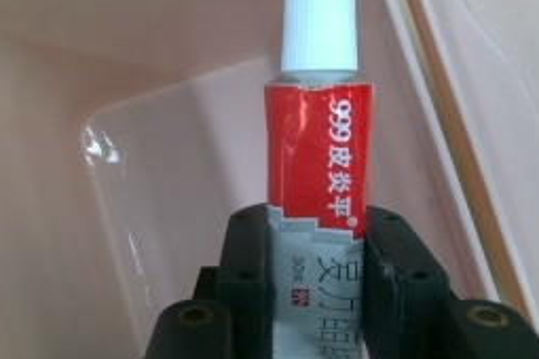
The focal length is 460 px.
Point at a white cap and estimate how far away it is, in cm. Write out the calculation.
Pixel: (320, 9)
Endpoints: (284, 25), (354, 25)
Size in the image = 354 - 284 = 70 px
Physical size ≈ 1.3 cm
Depth = focal length * physical size / size in the image = 460 * 1.3 / 70 = 8.5 cm
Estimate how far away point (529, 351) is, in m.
0.062
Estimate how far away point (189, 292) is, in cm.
26.2
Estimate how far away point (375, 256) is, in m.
0.086
